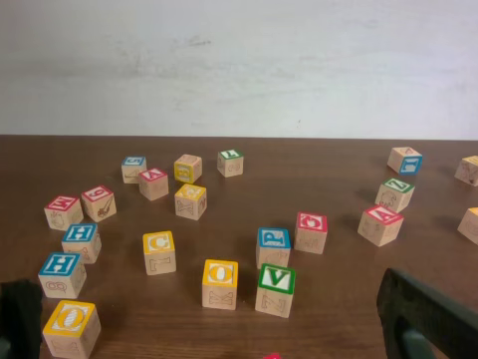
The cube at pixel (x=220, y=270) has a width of 30 mm.
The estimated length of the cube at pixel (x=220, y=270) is 42 mm.
